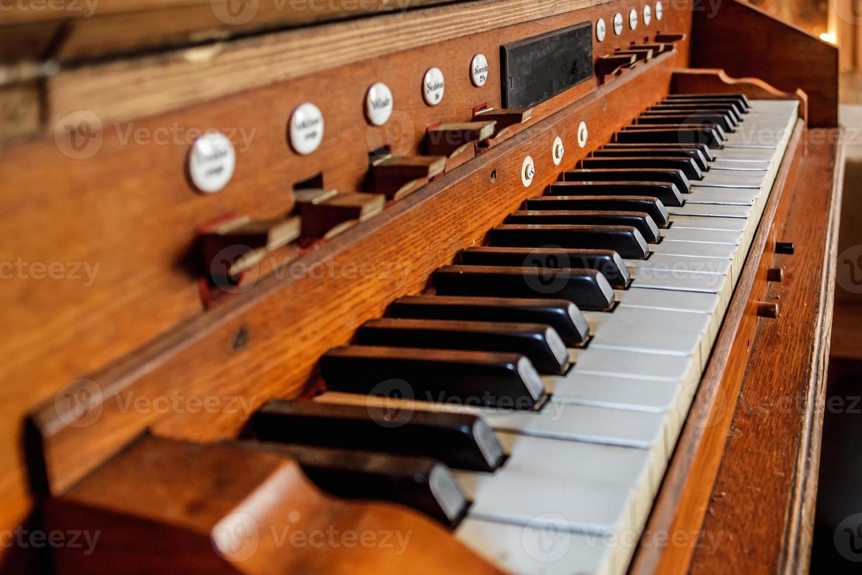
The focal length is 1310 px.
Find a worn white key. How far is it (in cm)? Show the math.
Pixel: (550, 412)
Opposite edges: (315, 399), (664, 415)
Size in the image = √((664 - 315)² + (415 - 399)²) = 349 px
Real size ≈ 12.9 cm
Distance from the camera = focal length · real size / size in the image = 1310 · 12.9 / 349 = 48.4 cm
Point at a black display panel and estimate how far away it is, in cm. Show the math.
Pixel: (546, 64)
Opposite edges: (502, 89), (591, 39)
Size in the image = √((591 - 502)² + (89 - 39)²) = 102 px
Real size ≈ 6.0 cm
Distance from the camera = focal length · real size / size in the image = 1310 · 6.0 / 102 = 77.1 cm
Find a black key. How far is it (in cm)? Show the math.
Pixel: (382, 432)
Opposite edges: (253, 416), (501, 447)
Size in the image = √((501 - 253)² + (447 - 416)²) = 250 px
Real size ≈ 8.9 cm
Distance from the camera = focal length · real size / size in the image = 1310 · 8.9 / 250 = 46.6 cm
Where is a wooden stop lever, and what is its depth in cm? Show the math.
Pixel: (335, 210)
Opposite edges: (300, 215), (385, 202)
Size in the image = √((385 - 300)² + (215 - 202)²) = 86 px
Real size ≈ 3.3 cm
Distance from the camera = focal length · real size / size in the image = 1310 · 3.3 / 86 = 50.3 cm
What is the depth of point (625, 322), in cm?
56.8
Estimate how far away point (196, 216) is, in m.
0.46
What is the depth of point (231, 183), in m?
0.48
